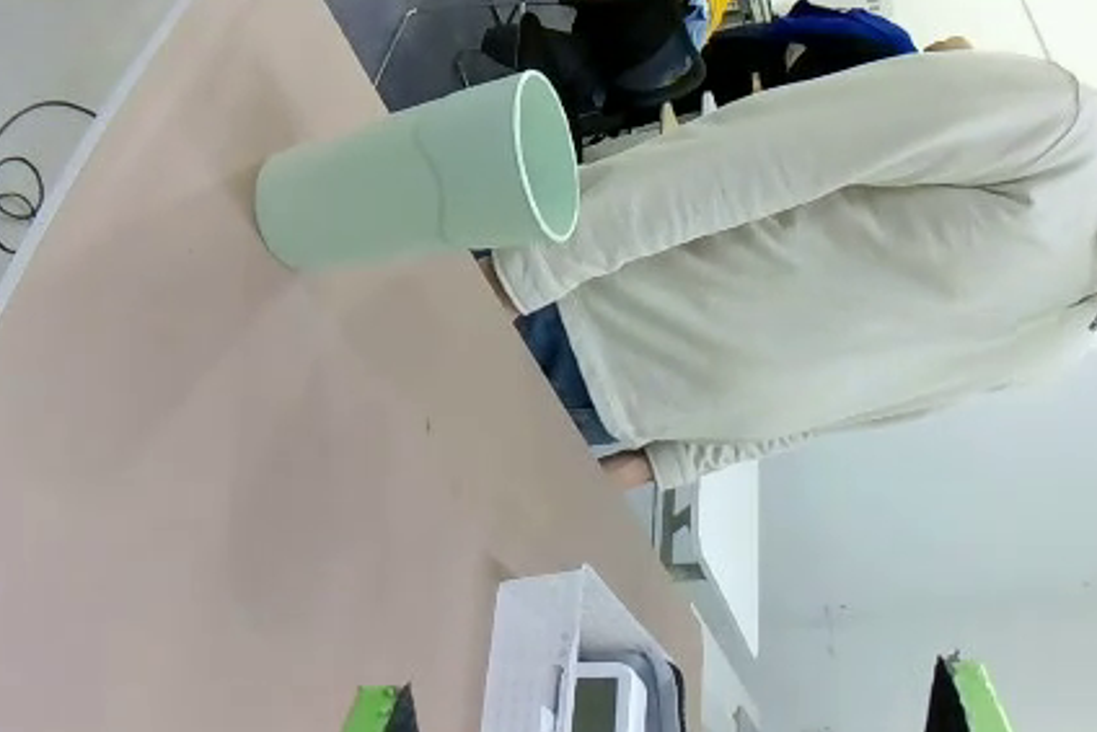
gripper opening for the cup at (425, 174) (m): 0.074
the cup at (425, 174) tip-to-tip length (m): 0.175
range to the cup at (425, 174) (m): 0.436
